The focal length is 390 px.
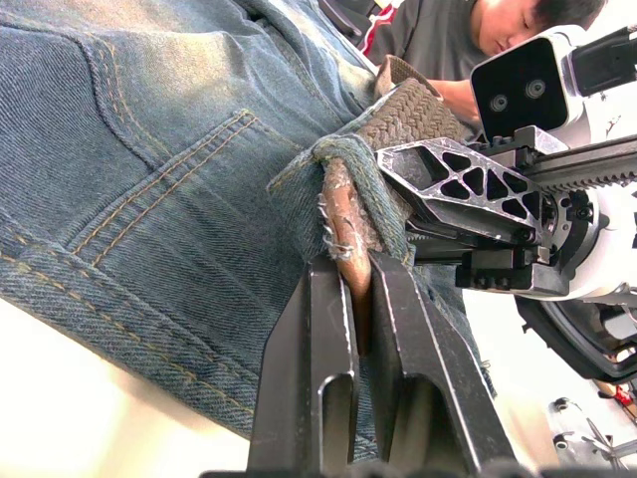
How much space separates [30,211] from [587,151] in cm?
17.6

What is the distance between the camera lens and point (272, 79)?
0.836 feet

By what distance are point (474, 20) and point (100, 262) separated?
1.09 meters

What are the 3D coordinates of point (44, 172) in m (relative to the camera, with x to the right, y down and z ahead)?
(-0.077, -0.017, 0.109)

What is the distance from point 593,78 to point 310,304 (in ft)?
0.55

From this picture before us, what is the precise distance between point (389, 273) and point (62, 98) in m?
0.12

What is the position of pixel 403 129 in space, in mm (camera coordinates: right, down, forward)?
(29, -36, 137)

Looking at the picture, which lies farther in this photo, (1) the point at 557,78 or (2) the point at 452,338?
(1) the point at 557,78

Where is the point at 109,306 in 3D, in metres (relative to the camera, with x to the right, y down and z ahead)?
(-0.054, 0.018, 0.101)

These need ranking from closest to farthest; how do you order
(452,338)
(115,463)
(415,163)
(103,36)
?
(452,338), (115,463), (415,163), (103,36)

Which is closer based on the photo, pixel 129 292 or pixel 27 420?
pixel 27 420

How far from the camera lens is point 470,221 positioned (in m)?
0.13

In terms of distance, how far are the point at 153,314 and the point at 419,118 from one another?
0.11m

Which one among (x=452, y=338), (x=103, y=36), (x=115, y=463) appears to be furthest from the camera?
(x=103, y=36)

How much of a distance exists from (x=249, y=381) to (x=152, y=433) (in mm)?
28

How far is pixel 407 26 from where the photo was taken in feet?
3.16

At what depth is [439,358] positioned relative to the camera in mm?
63

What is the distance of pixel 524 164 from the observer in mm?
149

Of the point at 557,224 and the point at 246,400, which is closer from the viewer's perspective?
the point at 246,400

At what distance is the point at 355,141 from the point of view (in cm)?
10.6

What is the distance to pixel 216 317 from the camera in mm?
119

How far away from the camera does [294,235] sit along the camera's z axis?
13.2 centimetres

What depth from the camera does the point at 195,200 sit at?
0.14 metres
